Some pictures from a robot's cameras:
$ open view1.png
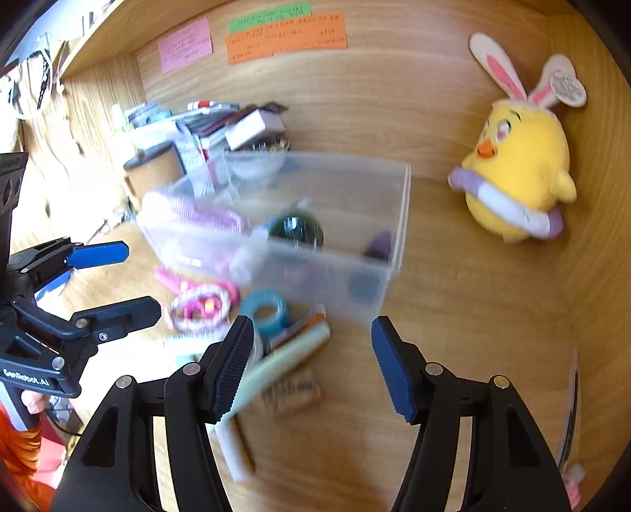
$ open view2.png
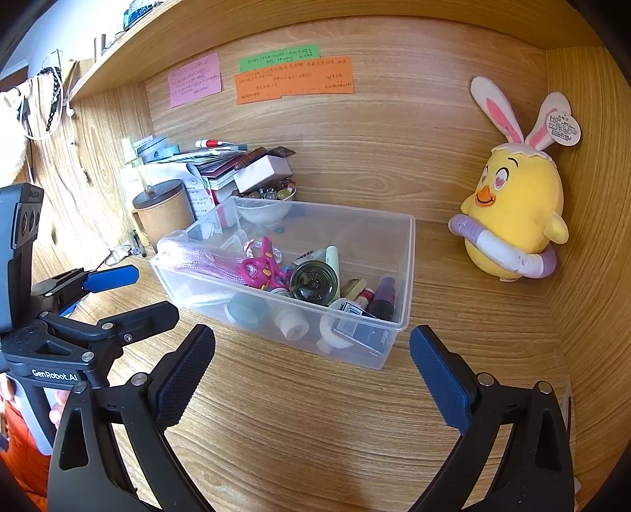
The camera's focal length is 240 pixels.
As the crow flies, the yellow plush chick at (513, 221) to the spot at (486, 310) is 11 centimeters.
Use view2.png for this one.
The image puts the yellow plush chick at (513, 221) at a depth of 19 centimeters.
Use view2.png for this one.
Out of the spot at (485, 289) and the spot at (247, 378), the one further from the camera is the spot at (485, 289).
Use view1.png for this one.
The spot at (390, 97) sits 29 centimeters from the camera.
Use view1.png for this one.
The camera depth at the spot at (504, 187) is 18 centimeters.
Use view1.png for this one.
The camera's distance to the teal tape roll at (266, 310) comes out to 20 centimeters.
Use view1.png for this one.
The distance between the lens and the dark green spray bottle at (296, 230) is 19 centimeters.
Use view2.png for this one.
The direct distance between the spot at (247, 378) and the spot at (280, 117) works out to 39 centimeters.
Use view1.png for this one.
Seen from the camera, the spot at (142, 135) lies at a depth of 30 centimeters.
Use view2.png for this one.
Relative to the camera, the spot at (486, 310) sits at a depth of 23 centimeters.
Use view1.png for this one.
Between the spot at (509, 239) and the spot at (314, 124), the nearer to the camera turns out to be the spot at (509, 239).
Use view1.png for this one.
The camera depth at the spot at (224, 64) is 31 centimeters.
